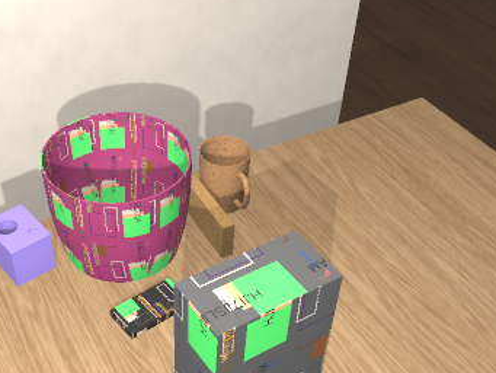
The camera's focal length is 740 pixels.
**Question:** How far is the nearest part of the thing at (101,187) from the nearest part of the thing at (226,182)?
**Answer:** 5 cm

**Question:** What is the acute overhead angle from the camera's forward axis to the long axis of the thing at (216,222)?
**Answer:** 32 degrees

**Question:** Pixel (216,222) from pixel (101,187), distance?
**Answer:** 22 cm

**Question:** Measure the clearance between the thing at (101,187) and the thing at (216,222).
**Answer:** 2 cm

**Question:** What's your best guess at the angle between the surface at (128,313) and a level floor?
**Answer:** 0 degrees

